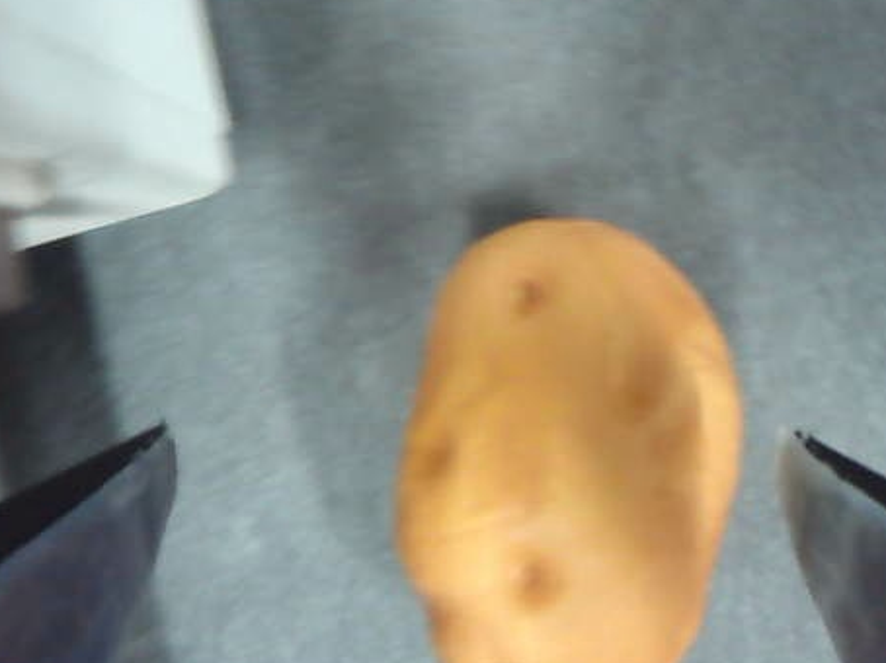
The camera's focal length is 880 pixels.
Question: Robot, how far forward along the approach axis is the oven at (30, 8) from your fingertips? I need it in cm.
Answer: 1.5 centimeters

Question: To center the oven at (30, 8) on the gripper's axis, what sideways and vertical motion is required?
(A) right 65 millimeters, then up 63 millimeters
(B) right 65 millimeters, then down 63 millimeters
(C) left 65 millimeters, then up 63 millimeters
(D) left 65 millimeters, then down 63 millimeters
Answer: C

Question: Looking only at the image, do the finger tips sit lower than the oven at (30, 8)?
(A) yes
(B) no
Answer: A

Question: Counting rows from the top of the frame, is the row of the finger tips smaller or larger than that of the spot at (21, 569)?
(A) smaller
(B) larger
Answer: A

